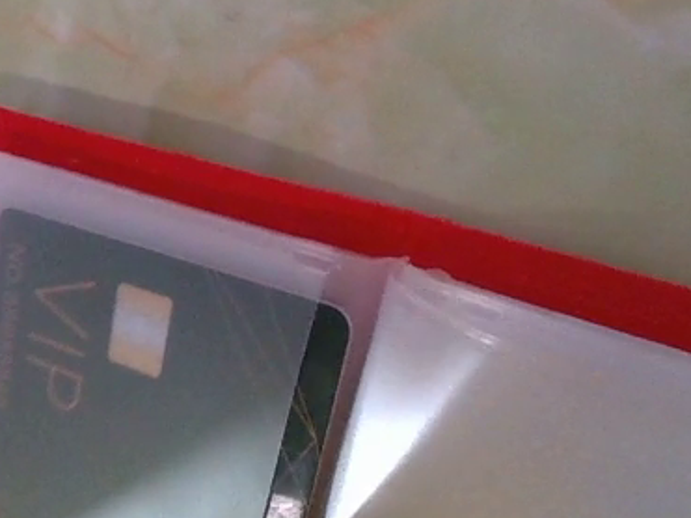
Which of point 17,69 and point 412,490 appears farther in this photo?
point 17,69

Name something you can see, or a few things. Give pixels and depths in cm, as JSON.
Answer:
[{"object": "grey VIP card", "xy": [125, 438], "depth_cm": 10.1}]

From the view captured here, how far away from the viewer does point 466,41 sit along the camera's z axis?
87 millimetres

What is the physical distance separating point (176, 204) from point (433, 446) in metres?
0.046

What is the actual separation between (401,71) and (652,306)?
40 mm

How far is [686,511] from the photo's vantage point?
0.076 meters

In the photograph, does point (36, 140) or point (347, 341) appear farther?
point (36, 140)

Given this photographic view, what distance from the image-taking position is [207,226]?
95 mm

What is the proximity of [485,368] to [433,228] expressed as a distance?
1.8 cm

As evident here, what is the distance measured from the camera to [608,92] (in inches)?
3.20

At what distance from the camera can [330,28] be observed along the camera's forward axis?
0.094 meters

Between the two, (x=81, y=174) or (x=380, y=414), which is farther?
(x=81, y=174)

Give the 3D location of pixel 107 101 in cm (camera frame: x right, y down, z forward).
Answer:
(-3.6, -2.3, 10.9)

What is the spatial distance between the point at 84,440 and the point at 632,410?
74 millimetres

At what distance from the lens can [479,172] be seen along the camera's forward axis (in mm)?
87

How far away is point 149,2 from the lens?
104mm

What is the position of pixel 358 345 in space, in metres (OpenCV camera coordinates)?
(0.002, 0.011, 0.089)

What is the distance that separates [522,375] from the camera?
82 mm
